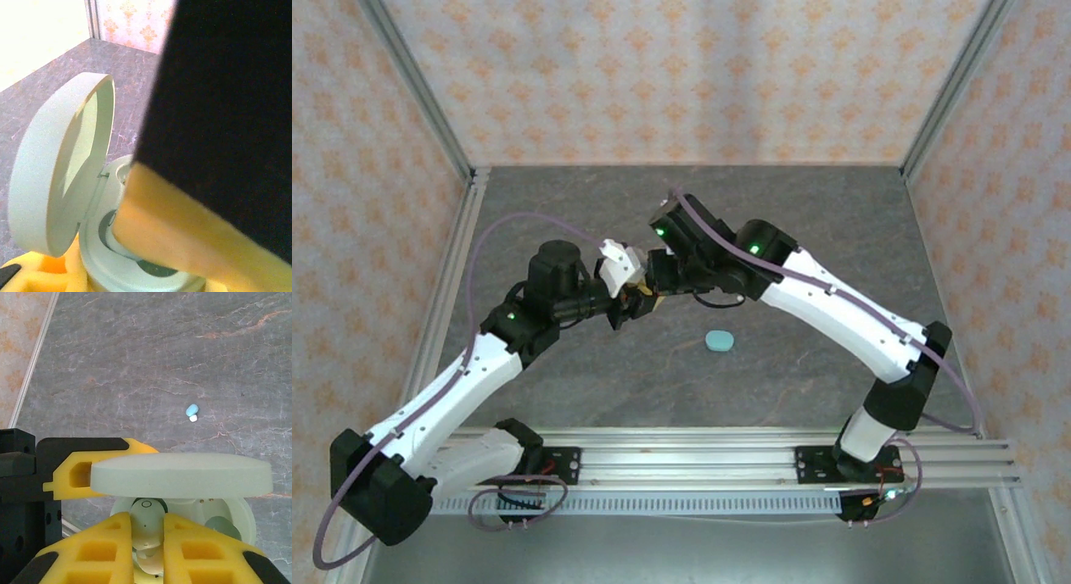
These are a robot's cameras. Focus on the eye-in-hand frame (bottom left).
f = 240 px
Distance from the whitish-mint earbud near (150, 525) to the lid near (180, 475) in centimetres? No need to be exact. Digits only. -> 3
Distance from the light teal earbud near (192, 411) to point (113, 350) in centimetres? No need to be exact. Digits only. -> 21
Distance from point (266, 393) to point (71, 339) in centimetres? No need to be exact. Digits only. -> 40
Distance from point (185, 488) to point (266, 334) in centimetres? No need to be exact. Digits only. -> 37
Distance from point (150, 537) to point (117, 461) in centimetres? No need to be exact. Digits only. -> 3
